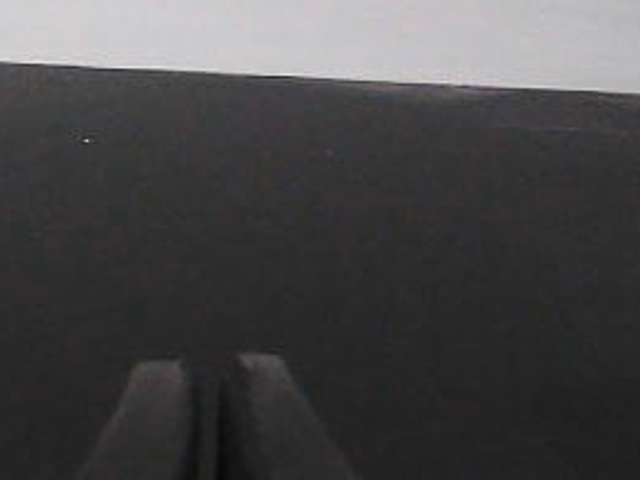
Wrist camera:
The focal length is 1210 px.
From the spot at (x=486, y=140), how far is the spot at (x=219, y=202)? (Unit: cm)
about 20 cm

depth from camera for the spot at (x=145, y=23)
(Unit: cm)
about 87 cm

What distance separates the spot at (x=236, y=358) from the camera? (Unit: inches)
about 23 in

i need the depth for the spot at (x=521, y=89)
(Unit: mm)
about 887 mm

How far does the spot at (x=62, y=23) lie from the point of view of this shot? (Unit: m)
about 0.87 m

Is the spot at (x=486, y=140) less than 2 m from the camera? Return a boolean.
true

